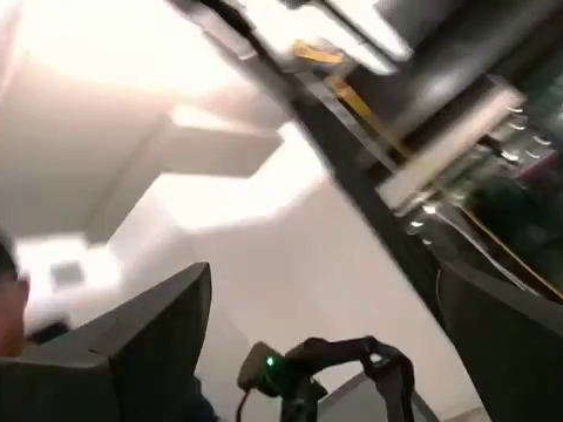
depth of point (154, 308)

The depth of point (154, 308) is 7.6 cm.

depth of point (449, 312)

The depth of point (449, 312) is 9.7 cm.

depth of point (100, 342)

The depth of point (100, 342) is 6.2 cm.

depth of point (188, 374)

The depth of point (188, 374) is 9.0 cm.

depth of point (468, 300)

The depth of point (468, 300) is 8.8 cm.

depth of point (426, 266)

The depth of point (426, 266) is 56.1 cm.

